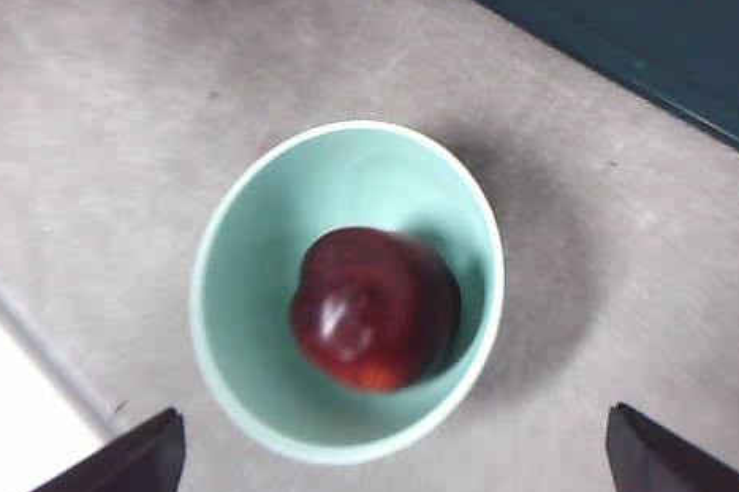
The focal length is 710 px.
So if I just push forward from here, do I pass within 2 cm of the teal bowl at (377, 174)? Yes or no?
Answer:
yes
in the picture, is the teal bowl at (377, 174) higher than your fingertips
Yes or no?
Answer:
Yes.
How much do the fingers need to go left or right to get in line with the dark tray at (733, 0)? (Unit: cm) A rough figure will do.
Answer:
Roughly 13 cm to the right.
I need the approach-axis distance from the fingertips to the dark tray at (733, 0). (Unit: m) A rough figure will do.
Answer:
Approx. 0.19 m.
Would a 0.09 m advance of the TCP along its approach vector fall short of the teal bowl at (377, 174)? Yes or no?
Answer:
yes
